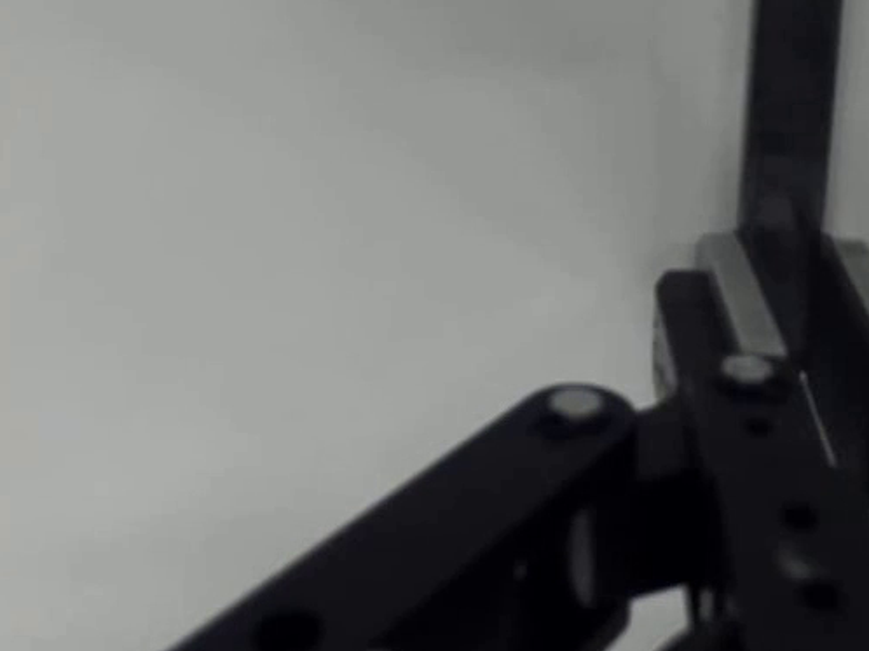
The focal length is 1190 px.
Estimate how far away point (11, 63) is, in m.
0.161
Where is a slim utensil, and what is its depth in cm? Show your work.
Pixel: (794, 35)
Endpoints: (749, 46), (837, 53)
Size in pixels = sqrt((837 - 749)**2 + (53 - 46)**2) = 88 px
Actual size ~ 1.2 cm
Distance = focal length * actual size / size in pixels = 1190 * 1.2 / 88 = 16.2 cm
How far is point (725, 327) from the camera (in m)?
0.138
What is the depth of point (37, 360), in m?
0.176
